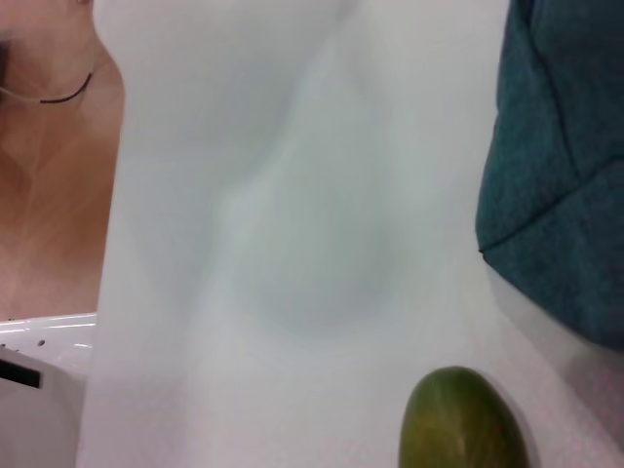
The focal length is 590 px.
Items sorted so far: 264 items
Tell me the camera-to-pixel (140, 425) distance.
Estimated at 226mm.

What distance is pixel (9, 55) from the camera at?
The depth is 1314mm.

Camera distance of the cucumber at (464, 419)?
It's about 195mm away.

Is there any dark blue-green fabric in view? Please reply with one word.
Yes

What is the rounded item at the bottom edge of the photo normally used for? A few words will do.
Probably eating, as it looks like produce

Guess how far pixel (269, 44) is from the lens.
Somewhere near 288mm.

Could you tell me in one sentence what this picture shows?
A pale surface holds a rounded green item at the bottom and dark teal fabric on the right, with a blurry whitish shape in the middle and a brown floor visible at the left.

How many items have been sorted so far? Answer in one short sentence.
So far, 264 items have been sorted.

